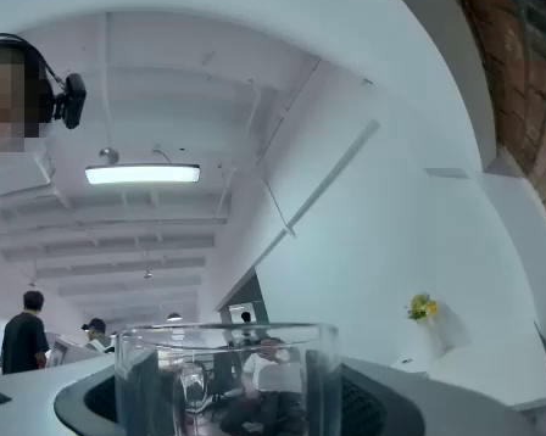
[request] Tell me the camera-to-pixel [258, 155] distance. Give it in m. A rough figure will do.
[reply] Estimated at 2.3 metres.
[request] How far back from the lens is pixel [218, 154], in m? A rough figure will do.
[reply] I'd estimate 2.3 metres.
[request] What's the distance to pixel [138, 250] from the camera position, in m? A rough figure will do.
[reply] The depth is 3.2 metres.
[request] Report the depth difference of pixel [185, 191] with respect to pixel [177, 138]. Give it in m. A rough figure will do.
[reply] Depth difference is 0.8 metres.
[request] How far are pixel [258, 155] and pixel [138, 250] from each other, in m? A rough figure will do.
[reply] Looks like 3.1 metres.
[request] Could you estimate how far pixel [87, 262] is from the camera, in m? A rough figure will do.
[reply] Roughly 3.0 metres.
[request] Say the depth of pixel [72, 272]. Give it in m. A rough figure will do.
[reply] 2.9 metres from the camera.
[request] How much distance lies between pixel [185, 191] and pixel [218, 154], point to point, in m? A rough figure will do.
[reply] ~0.8 metres
